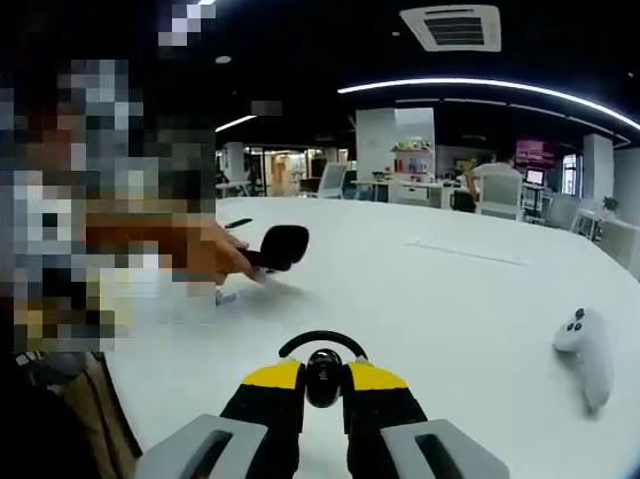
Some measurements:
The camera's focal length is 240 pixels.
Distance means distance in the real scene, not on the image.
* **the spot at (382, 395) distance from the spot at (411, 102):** 549.1 centimetres
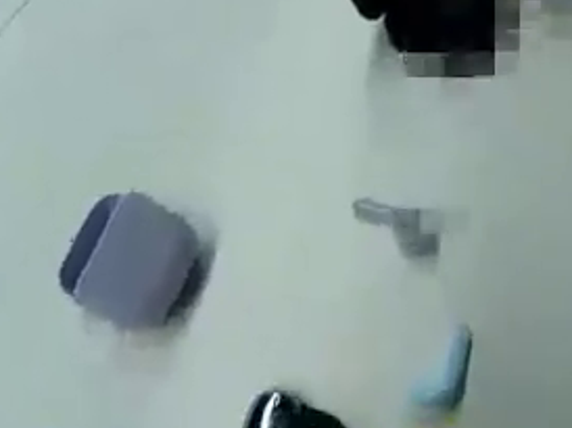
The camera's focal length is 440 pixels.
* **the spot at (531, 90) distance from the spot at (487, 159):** 5.4 centimetres
